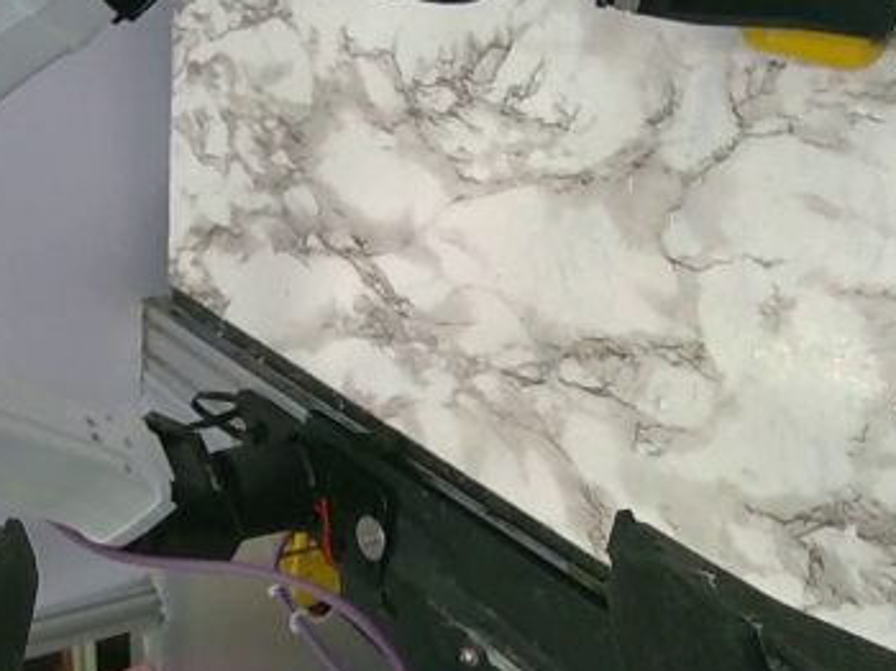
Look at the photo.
<question>If this image were displayed normally, would the yellow tag at (810, 47) show up on the left or right half?</question>
<answer>Right.</answer>
<question>Which answer, left or right, is the true side of the gripper where the yellow tag at (810, 47) sits in the camera view?</question>
<answer>Right.</answer>
